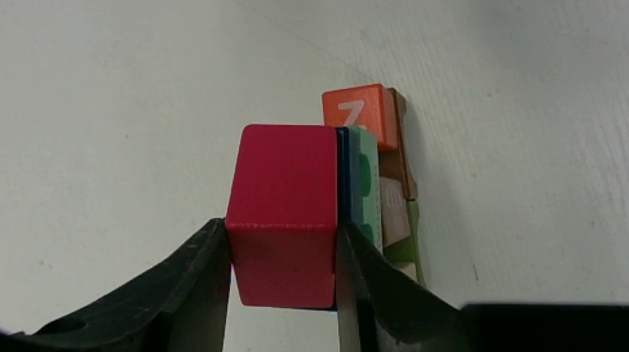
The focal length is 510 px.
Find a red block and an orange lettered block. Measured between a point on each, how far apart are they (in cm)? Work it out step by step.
Red block: pixel (282, 213), depth: about 14.6 cm
Orange lettered block: pixel (366, 106), depth: about 24.2 cm
Gap across the image: about 5.7 cm
Depth gap = 24.2 - 14.6 = 9.6 cm
Total distance = sqrt(gap across the image^2 + depth gap^2) = sqrt(5.7^2 + 9.6^2) = 11.2 cm
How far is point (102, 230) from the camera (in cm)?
36.9
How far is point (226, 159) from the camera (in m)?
0.336
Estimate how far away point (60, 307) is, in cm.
38.2
